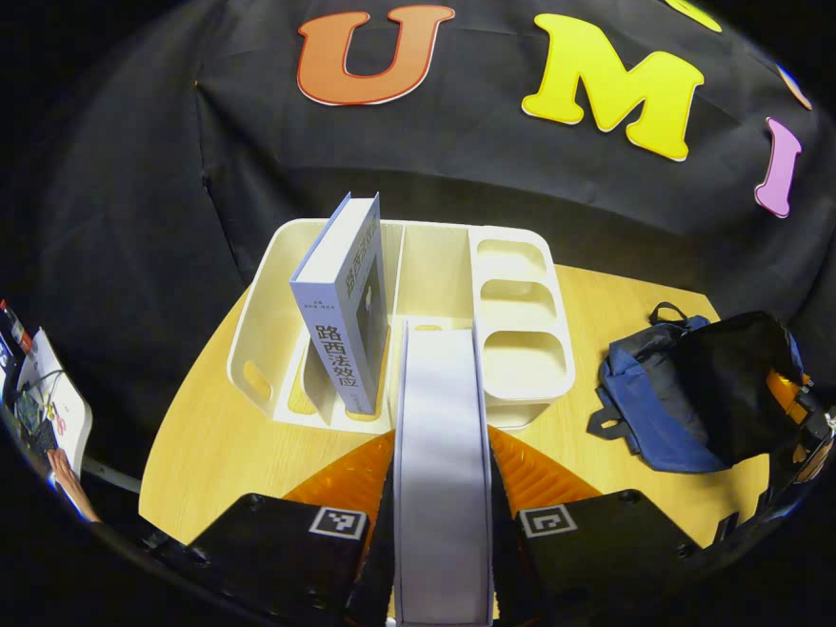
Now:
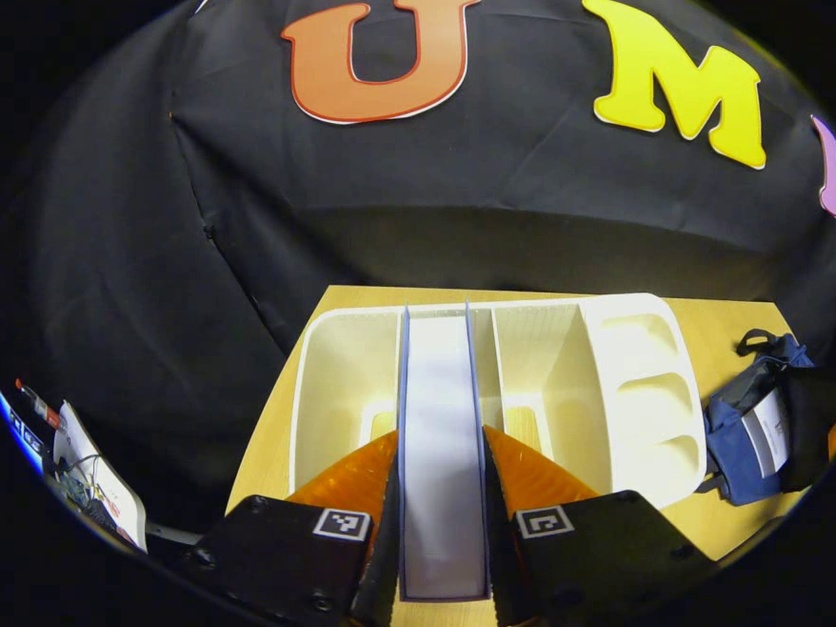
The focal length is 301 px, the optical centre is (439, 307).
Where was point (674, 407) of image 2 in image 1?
[539, 309]
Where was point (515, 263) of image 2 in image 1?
hidden
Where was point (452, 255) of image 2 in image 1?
[396, 212]
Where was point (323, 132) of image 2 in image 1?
[313, 109]
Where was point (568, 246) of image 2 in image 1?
[491, 211]
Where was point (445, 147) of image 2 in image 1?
[401, 127]
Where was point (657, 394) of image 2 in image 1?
[523, 298]
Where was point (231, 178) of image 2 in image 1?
[234, 137]
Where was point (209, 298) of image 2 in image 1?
[193, 236]
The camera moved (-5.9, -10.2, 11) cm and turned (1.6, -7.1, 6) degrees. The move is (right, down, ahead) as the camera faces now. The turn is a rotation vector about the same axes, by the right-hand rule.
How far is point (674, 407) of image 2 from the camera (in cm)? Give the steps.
In image 1: (539, 309)
Lens distortion: too large to triangulate
Depth ≈ 19.1 cm
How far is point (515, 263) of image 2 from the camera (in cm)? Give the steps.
In image 1: hidden, so can't triangulate
Depth ≈ 49.4 cm
